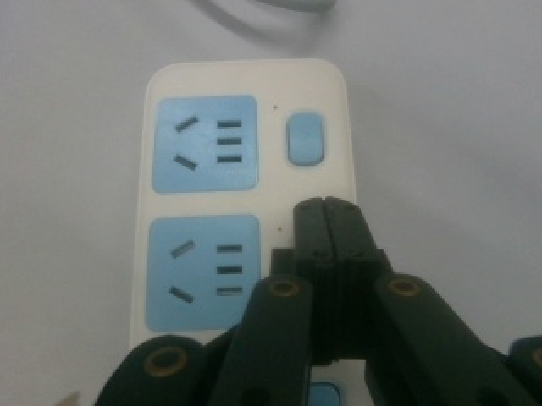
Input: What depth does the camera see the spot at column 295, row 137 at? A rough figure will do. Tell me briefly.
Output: 12 centimetres or so.
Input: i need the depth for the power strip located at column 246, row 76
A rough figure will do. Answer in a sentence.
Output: The power strip located at column 246, row 76 sits about 13 centimetres away.
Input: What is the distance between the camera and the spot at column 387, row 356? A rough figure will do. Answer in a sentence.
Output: The spot at column 387, row 356 sits about 6 centimetres away.
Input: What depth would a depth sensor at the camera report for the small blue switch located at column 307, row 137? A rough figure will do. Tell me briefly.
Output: About 12 centimetres.
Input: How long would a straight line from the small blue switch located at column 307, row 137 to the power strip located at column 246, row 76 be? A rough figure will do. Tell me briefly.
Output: 3 centimetres or so.
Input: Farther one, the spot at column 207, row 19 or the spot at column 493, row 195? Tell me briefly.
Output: Probably the spot at column 207, row 19.
